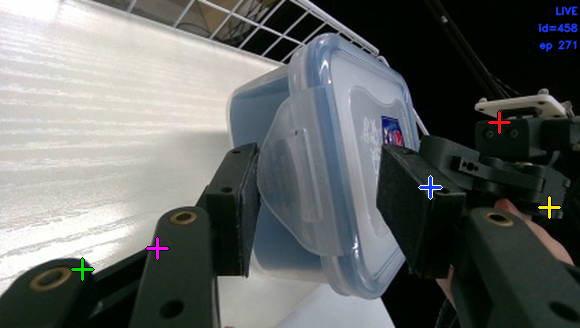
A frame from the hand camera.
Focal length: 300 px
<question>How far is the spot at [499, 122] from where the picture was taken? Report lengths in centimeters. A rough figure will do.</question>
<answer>Approximately 23 cm</answer>
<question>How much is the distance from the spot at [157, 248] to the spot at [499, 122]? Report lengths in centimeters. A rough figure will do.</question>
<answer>Approximately 26 cm</answer>
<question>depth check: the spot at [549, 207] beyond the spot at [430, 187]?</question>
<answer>Yes</answer>
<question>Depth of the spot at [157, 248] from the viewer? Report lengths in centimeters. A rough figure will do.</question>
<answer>Approximately 6 cm</answer>
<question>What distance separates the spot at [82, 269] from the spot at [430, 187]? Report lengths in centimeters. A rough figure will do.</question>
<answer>Approximately 7 cm</answer>
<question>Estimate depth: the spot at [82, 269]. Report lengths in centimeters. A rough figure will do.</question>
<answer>Approximately 5 cm</answer>
